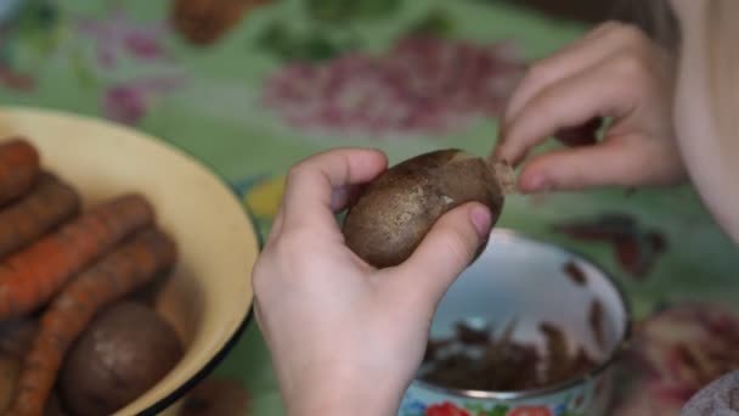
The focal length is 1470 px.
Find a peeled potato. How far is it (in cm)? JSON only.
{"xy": [417, 203], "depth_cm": 63.3}
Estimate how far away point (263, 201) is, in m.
0.888
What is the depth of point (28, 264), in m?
0.744
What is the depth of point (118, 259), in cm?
77.0
